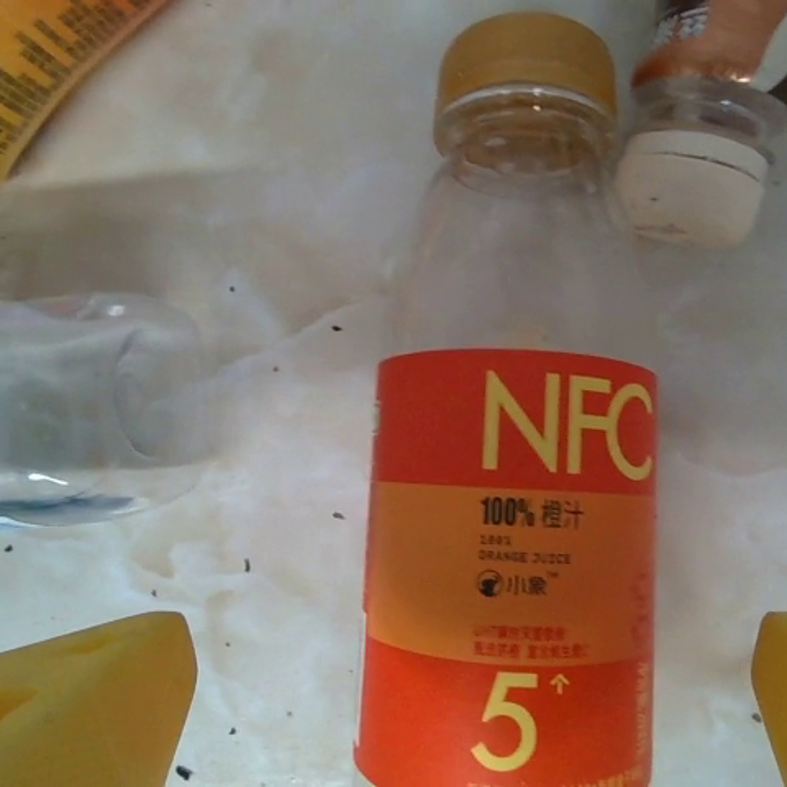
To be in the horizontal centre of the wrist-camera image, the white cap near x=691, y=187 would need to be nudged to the left.
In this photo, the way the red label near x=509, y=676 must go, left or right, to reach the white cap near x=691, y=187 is right.
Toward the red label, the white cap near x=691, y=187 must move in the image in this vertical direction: down.
